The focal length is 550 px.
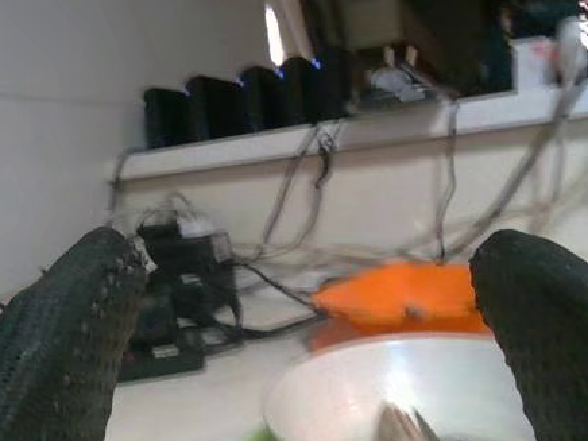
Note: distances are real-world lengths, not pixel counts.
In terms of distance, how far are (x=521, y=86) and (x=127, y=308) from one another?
68.0 centimetres

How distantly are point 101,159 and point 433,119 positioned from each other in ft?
1.676

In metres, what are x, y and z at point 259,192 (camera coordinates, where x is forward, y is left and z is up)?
(0.799, 0.051, 0.041)

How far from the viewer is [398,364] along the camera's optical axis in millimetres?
350

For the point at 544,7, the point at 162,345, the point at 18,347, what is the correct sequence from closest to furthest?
the point at 18,347, the point at 162,345, the point at 544,7

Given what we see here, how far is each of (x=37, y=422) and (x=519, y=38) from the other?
72.7cm

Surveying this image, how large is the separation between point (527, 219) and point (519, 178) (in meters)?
0.049

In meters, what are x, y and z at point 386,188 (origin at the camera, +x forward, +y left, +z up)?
(0.725, -0.120, 0.042)

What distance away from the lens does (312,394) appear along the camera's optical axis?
0.325 metres

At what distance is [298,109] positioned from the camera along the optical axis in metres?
0.793

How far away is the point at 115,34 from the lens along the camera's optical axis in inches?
35.47

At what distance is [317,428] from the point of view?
310 millimetres

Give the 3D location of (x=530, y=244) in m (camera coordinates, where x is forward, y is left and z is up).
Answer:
(0.091, -0.039, -0.004)

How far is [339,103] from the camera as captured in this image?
74.5 cm

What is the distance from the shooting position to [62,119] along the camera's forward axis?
0.788 meters

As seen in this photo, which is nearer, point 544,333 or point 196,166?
point 544,333

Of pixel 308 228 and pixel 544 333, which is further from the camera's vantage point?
pixel 308 228

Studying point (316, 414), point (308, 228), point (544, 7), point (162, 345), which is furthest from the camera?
point (308, 228)

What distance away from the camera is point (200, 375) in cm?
52.8

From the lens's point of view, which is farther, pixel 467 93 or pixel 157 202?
pixel 157 202

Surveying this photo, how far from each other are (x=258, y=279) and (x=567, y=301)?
71.9 cm

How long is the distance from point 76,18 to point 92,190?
0.884ft

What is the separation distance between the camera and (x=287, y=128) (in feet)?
2.661
